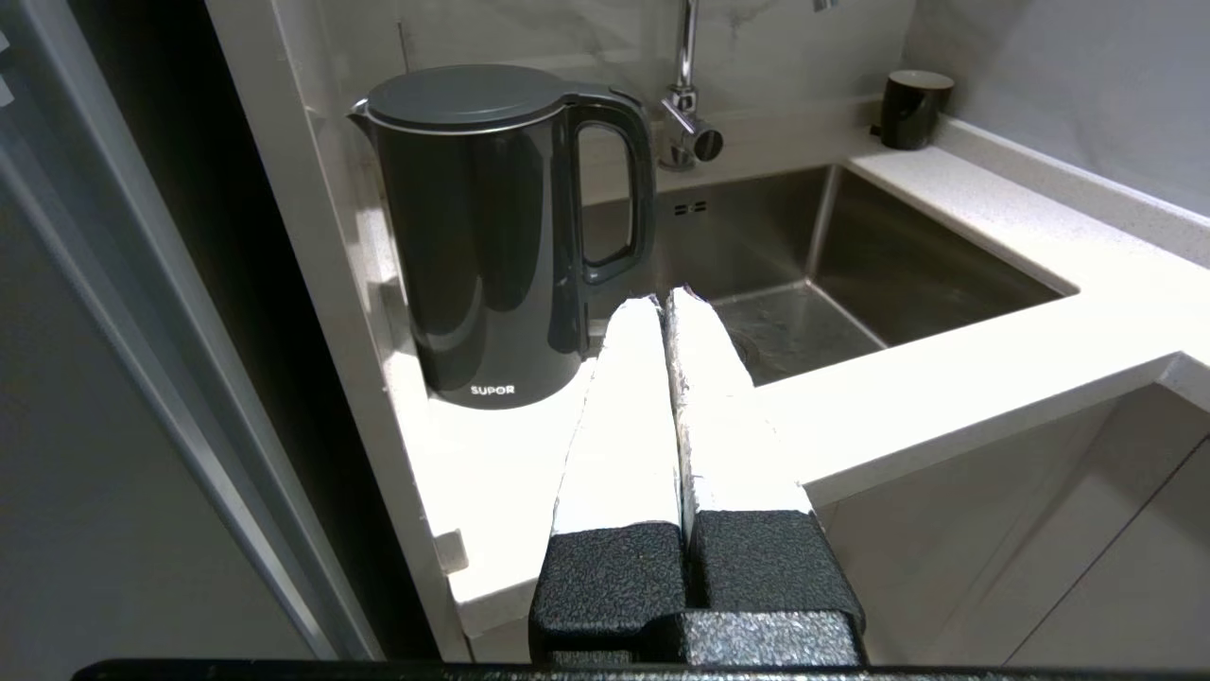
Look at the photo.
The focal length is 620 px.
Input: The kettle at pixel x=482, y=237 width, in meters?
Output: 0.181 meters
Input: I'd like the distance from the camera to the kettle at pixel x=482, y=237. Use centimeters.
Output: 36.8 centimeters
